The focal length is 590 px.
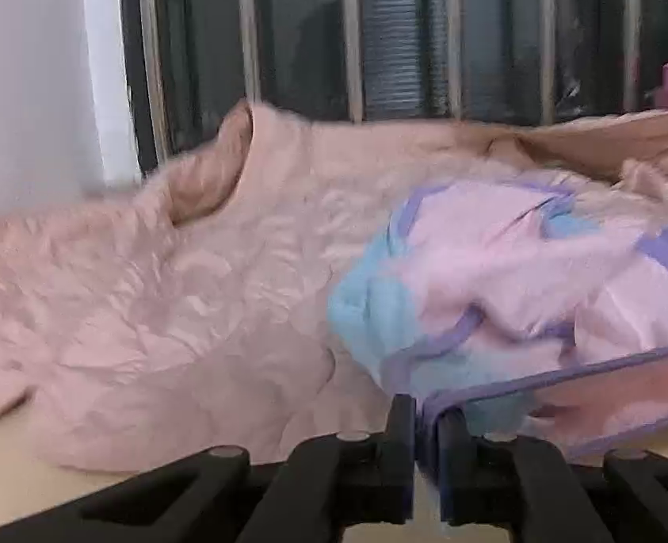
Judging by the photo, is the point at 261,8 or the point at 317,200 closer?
the point at 317,200

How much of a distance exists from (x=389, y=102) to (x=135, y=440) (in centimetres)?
62.4

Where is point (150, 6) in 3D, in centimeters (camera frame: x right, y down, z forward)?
(-24.9, -33.9, 69.7)

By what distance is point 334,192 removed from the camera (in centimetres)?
63.2

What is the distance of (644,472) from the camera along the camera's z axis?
3.14 inches

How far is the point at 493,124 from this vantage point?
0.718 meters

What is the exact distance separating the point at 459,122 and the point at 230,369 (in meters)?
0.525

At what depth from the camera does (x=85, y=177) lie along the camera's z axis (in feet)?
2.657

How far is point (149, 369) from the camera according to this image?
0.332m

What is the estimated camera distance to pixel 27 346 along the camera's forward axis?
14.43 inches

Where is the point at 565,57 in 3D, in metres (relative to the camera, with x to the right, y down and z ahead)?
(0.344, -0.329, 0.815)

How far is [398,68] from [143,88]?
1.234 feet

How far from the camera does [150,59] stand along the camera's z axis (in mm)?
723

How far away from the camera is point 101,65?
81.3 centimetres

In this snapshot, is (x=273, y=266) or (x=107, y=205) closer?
(x=273, y=266)

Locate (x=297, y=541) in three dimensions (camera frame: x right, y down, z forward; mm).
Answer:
(-5, 34, 70)

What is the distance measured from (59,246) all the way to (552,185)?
0.511 m

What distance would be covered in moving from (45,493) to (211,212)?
42.2 cm

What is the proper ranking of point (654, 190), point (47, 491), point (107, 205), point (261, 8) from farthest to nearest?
point (261, 8), point (107, 205), point (654, 190), point (47, 491)

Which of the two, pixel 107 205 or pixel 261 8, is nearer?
pixel 107 205

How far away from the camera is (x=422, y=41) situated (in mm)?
754

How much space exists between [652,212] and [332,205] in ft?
1.011

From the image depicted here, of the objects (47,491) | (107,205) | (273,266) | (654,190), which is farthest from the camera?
(107,205)
